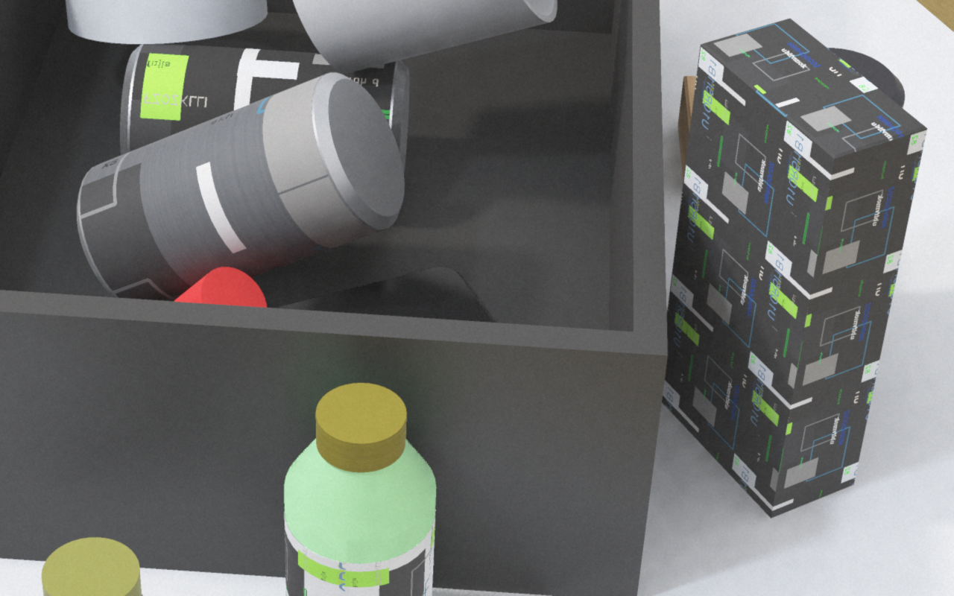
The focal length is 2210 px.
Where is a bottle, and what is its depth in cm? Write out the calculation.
Location: (359, 502)
Edges: (284, 489), (435, 489)
Size in pixels = 435 − 284 = 151 px
Actual size ≈ 5.1 cm
Depth = focal length × actual size / size in pixels = 2210 × 5.1 / 151 = 74.6 cm
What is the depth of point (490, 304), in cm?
94.7
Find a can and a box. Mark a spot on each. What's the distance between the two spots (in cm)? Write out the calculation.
Can: pixel (243, 191), depth ≈ 86.6 cm
Box: pixel (785, 261), depth ≈ 79.3 cm
Gap in the image plane ≈ 20.4 cm
Depth gap = 86.6 − 79.3 = 7.3 cm
Straight-line distance = √(gap in the image plane² + depth gap²) = √(20.4² + 7.3²) = 21.7 cm
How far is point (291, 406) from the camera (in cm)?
76.8
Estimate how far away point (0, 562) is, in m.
0.822
